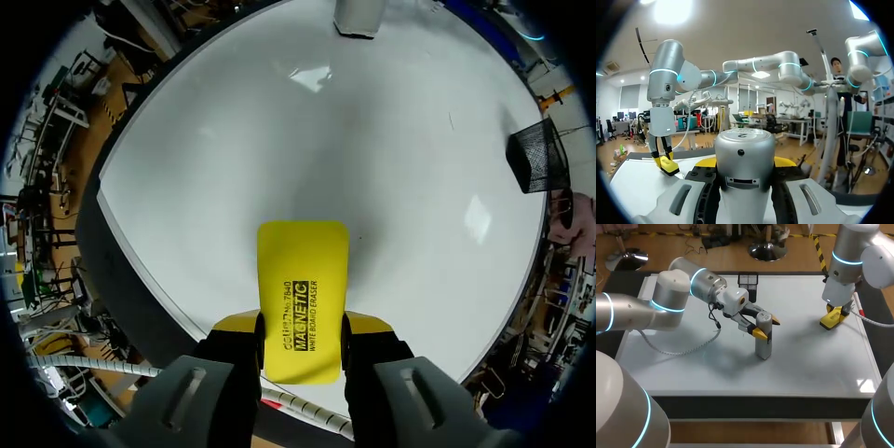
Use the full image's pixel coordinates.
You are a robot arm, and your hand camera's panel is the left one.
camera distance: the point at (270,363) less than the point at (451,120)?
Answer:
yes
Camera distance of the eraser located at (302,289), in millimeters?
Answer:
98
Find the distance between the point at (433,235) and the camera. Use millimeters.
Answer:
147
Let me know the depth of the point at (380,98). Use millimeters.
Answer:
147
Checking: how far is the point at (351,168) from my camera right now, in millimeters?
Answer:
149
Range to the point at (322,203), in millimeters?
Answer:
150
